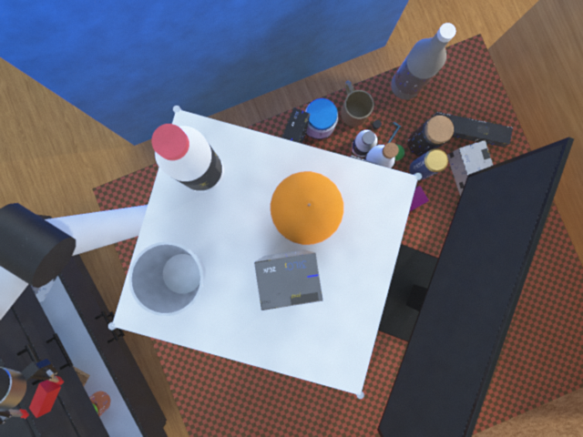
Input: How far is the jar at <322, 118> from where the picture was taken?
Output: 1070 mm
Input: How far is the point at <27, 4> from where the picture was taken?
Output: 847 mm
Input: How far is the cup at <166, 279> from where the picture was taken?
Output: 554 mm
Input: How far is the point at <410, 139> from where the picture was taken?
Output: 1141 mm
Input: How far is the point at <332, 378> from where the picture was taken?
Output: 556 mm
